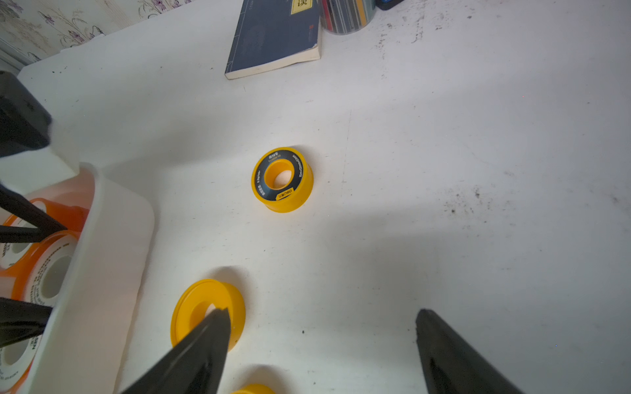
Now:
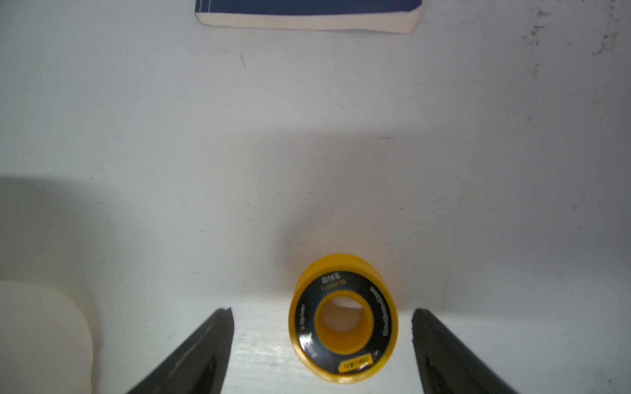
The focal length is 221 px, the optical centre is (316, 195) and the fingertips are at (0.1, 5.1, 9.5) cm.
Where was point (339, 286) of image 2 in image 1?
[277, 158]
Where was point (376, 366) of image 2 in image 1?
[295, 192]
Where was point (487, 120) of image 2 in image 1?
[360, 82]
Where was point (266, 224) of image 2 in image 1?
[249, 152]
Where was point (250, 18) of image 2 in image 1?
[247, 70]
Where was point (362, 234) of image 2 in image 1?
[298, 145]
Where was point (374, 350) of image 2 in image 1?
[294, 184]
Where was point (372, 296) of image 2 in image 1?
[293, 159]
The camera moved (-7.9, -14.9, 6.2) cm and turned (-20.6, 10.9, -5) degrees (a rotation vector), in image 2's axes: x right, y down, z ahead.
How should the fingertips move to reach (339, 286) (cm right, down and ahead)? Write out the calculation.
Match in image 1: (277, 158)
Lens distortion: small
With the camera's turn undone = (277, 158) rotated by (20.6, -10.9, 5) degrees = (230, 55)
Disparity in y = 55 - 286 = -231 px
Pixels from centre = 55 - 195 = -140 px
Depth = (focal length * move down - pixels from centre * move ahead) / disparity = (221 * (-14.9) - (-140) * 6.2) / (-231) = (-3292.9 - (-868)) / (-231) = -2424.9 / (-231) = 10.5 cm
Right of the camera: about 1.1 cm
Down from the camera: about 4.0 cm
From the fingertips = (right, down, depth) - fingertips = (1.1, 4.0, 10.5) - (0.1, 5.1, 9.5) = (1.0, -1.1, 1.0) cm
Between the fingers? maybe
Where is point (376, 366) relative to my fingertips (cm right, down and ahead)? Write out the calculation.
Match in image 1: (295, 192)
Lens distortion: small
With the camera's turn undone = (295, 192) rotated by (20.6, -10.9, 5) degrees = (252, 102)
Disparity in y = 102 - 366 = -264 px
Pixels from centre = 102 - 195 = -93 px
Depth = (focal length * move down - pixels from centre * move ahead) / disparity = (221 * (-14.9) - (-93) * 6.2) / (-264) = (-3292.9 - (-576.6)) / (-264) = -2716.3 / (-264) = 10.3 cm
Right of the camera: about 2.8 cm
Down from the camera: about 7.4 cm
From the fingertips = (right, down, depth) - fingertips = (2.8, 7.4, 10.3) - (0.1, 5.1, 9.5) = (2.7, 2.3, 0.8) cm
Between the fingers? no
